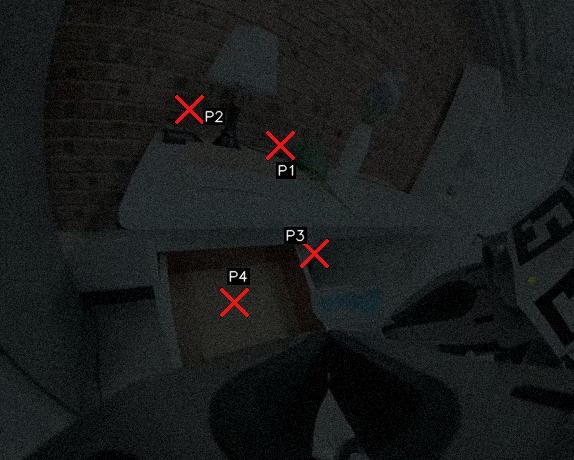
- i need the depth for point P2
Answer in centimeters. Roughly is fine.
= 65
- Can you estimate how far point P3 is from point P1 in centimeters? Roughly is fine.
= 68
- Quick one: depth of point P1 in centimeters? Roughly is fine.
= 90
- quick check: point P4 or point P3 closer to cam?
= point P4
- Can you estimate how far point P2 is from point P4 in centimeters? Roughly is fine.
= 65
